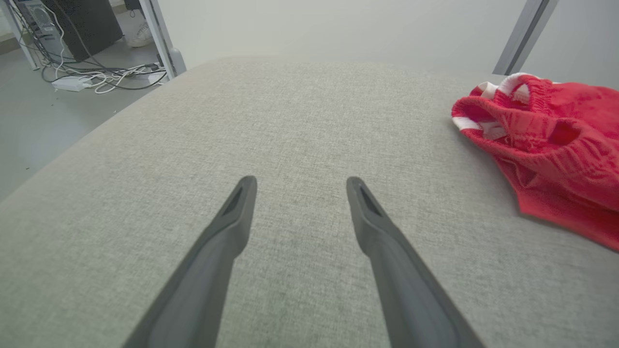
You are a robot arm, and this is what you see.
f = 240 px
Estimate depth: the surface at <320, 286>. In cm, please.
12.7
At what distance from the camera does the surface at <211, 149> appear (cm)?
21.1
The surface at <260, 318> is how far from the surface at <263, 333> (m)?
0.007
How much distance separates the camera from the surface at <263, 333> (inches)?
4.5
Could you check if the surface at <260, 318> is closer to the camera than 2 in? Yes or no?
No.
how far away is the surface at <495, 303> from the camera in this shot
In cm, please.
11.8
